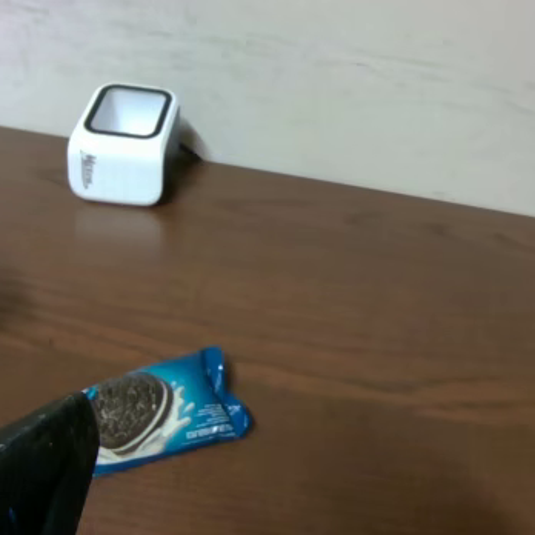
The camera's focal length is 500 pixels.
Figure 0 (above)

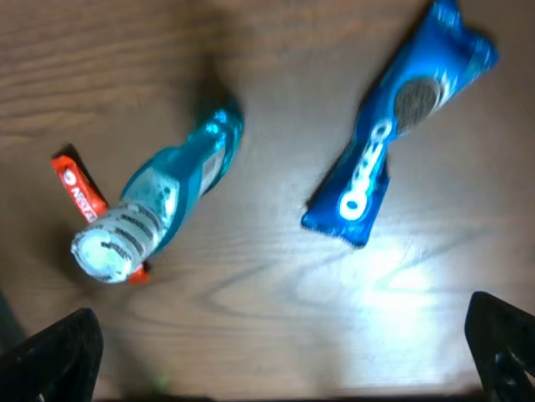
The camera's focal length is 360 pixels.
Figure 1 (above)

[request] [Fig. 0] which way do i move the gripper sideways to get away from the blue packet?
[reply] right
